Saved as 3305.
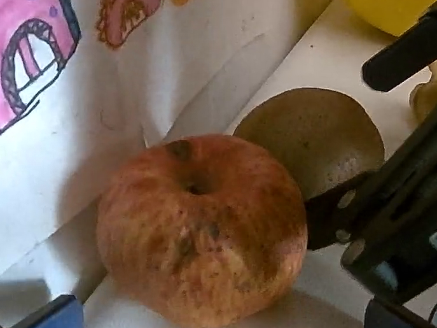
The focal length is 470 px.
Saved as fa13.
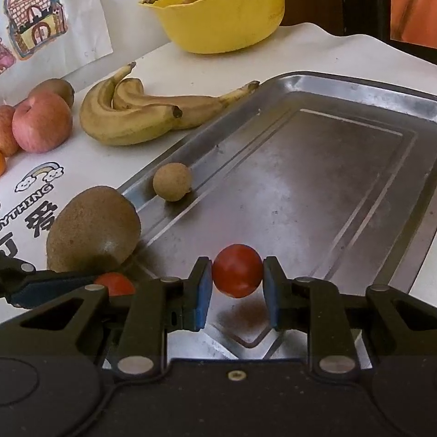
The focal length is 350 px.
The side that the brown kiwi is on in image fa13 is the left.
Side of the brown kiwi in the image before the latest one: right.
